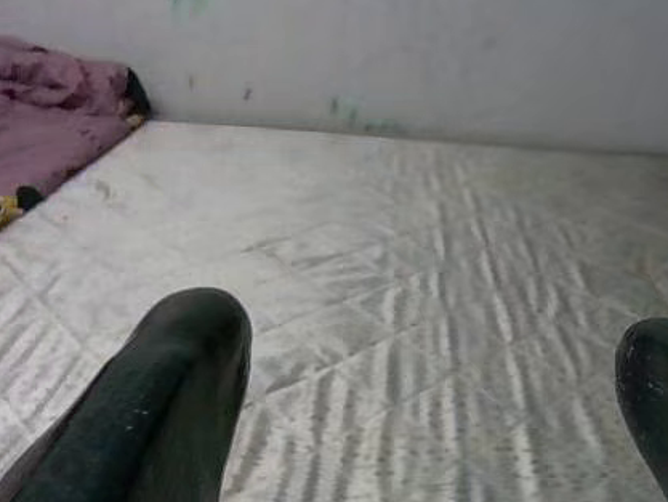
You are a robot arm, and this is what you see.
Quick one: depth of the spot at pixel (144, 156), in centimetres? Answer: 125.9
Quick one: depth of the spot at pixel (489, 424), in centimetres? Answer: 64.4
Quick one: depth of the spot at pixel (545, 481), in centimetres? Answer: 57.5
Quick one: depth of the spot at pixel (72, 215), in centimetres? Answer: 104.0
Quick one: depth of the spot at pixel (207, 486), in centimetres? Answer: 8.6
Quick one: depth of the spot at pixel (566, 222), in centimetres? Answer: 106.4
